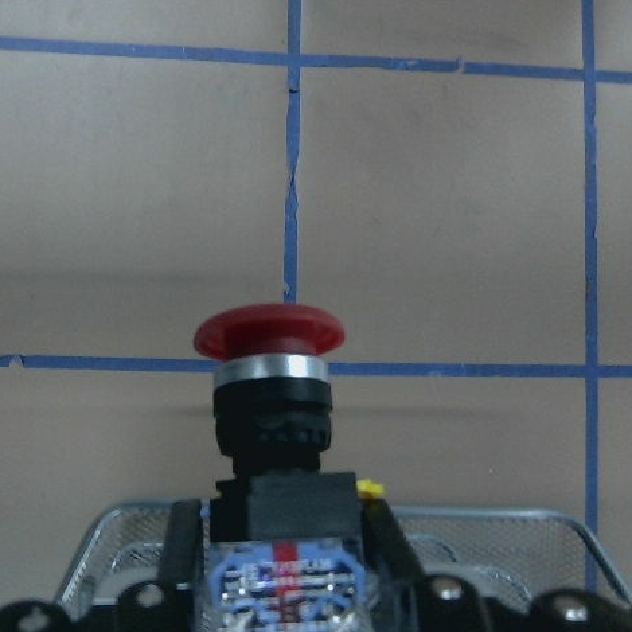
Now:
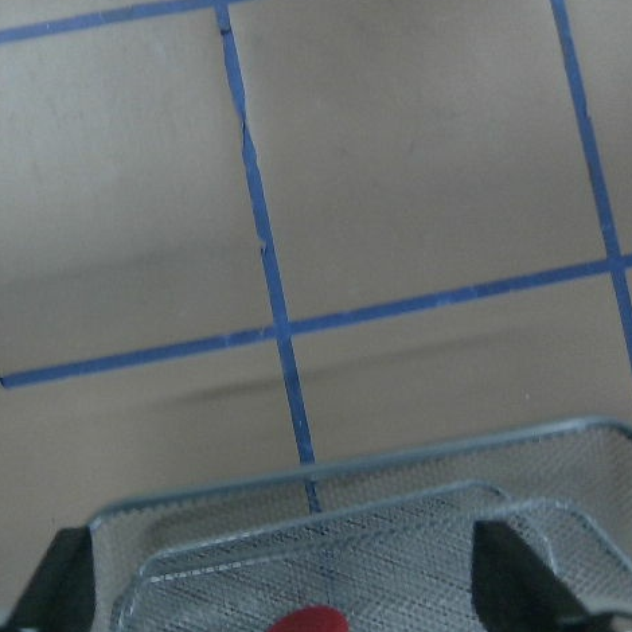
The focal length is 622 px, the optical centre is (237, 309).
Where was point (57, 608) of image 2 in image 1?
on the gripper
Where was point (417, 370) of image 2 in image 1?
[398, 430]
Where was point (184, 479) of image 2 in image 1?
[170, 485]
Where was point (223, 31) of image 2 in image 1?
[292, 91]
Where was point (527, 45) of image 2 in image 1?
[555, 161]
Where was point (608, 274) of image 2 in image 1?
[583, 379]
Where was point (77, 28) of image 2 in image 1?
[159, 56]
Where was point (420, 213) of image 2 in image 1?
[430, 290]
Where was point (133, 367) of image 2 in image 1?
[145, 374]
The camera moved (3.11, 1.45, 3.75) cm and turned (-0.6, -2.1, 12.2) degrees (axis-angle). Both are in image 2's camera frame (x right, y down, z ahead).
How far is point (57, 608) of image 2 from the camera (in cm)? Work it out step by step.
In image 1: it moves with the camera, so can't triangulate
Estimated depth ≈ 11.6 cm
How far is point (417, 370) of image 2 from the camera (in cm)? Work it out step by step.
In image 1: (398, 430)
Lens distortion: small
With the camera's turn undone = (398, 430) rotated by (0.6, 2.1, -12.2) degrees = (444, 385)
Shift in x = 444 - 417 = 27 px
Pixels from centre = 444 - 237 = 207 px
Depth = (focal length * move right - pixels from centre * move ahead) / shift = (622 * 3.11 - 207 * 3.75) / 27 = (1934.42 - 776.25) / 27 = 1158.17 / 27 = 42.9 cm
